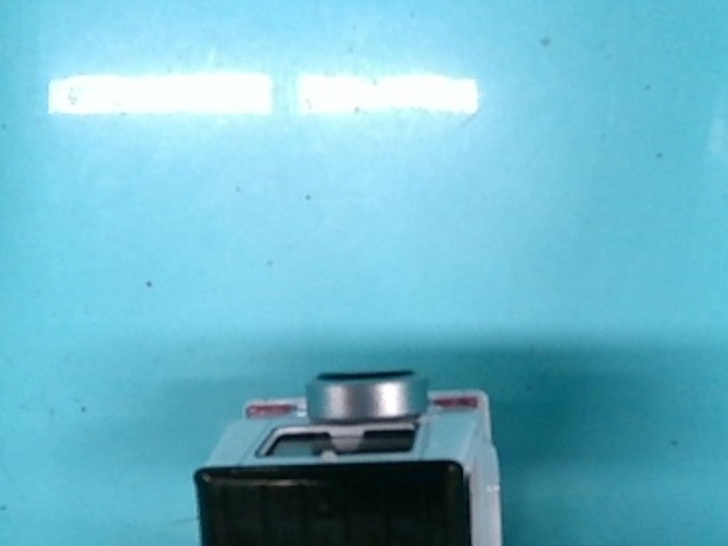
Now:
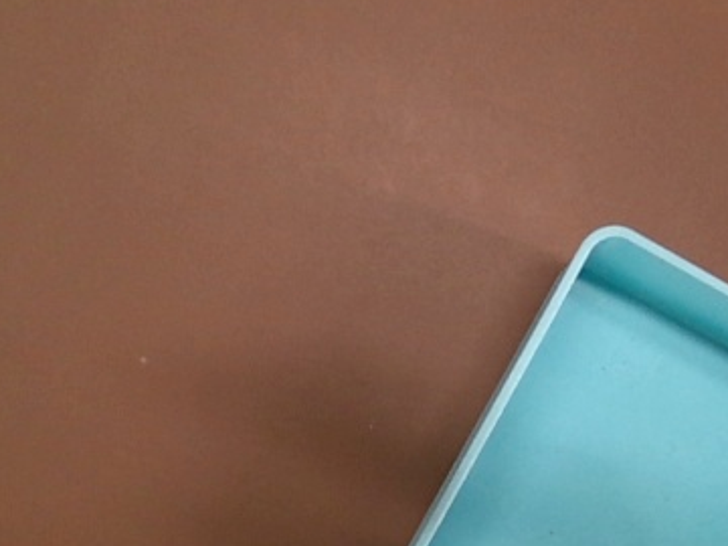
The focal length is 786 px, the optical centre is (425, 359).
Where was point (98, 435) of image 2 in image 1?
out of view
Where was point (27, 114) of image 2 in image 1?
out of view
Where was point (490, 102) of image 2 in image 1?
out of view
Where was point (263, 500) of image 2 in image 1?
out of view
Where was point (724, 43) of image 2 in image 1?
out of view
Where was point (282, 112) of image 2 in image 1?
out of view
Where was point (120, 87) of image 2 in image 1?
out of view
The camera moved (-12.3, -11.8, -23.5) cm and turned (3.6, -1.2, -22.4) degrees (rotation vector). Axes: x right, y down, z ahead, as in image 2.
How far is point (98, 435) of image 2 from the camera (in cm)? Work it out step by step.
Same point in image 1: out of view, so can't triangulate
Depth by eye ≈ 41.4 cm
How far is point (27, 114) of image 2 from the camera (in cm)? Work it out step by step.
Same point in image 1: out of view, so can't triangulate
Depth by eye ≈ 40.0 cm
